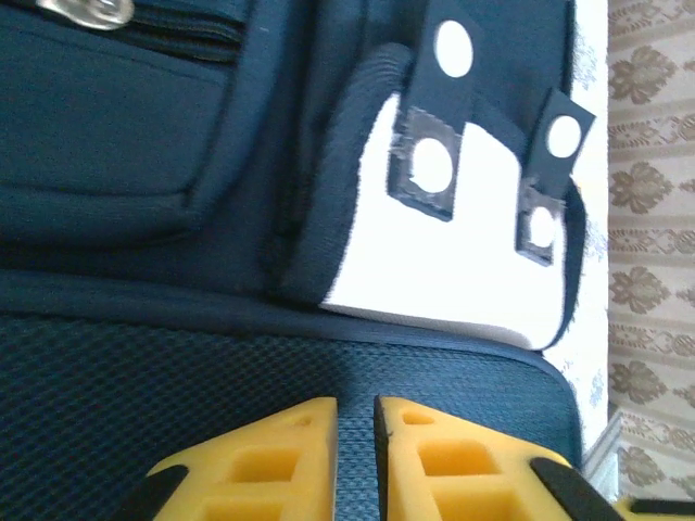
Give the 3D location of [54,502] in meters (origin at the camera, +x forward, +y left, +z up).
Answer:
(0.070, 0.050, -0.040)

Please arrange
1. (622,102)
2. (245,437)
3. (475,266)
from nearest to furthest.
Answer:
(245,437) < (475,266) < (622,102)

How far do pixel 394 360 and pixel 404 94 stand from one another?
2.56 inches

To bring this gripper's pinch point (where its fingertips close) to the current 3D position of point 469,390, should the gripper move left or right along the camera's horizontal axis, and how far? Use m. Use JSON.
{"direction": "right", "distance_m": 0.031}

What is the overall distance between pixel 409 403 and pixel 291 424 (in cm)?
2.4

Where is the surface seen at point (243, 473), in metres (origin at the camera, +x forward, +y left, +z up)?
(0.070, 0.018, -0.035)

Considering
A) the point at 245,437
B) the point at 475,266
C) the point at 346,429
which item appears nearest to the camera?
the point at 245,437

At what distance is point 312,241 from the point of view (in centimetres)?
9.0

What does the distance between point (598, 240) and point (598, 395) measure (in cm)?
21.4

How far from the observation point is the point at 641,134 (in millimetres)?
538

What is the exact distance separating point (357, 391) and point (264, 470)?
2.9 centimetres

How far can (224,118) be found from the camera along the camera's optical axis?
0.307 feet

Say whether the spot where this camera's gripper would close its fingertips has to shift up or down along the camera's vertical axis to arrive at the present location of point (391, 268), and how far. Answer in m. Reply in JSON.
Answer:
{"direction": "up", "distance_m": 0.033}

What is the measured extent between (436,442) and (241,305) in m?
0.044

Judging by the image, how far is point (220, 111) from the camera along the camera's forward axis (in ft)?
0.308

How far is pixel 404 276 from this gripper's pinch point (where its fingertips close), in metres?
0.034

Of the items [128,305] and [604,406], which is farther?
[604,406]

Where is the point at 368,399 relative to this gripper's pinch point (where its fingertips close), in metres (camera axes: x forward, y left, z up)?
(0.002, -0.002, 0.003)

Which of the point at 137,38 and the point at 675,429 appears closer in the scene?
the point at 137,38

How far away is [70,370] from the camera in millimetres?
69

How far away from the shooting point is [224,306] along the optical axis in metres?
0.082

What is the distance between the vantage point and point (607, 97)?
557 millimetres

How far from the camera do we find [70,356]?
69mm

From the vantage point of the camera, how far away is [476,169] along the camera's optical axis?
120mm

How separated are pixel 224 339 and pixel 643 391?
704mm

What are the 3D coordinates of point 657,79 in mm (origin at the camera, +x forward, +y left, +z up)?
(514, -376, 223)

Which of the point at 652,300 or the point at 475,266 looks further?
the point at 652,300
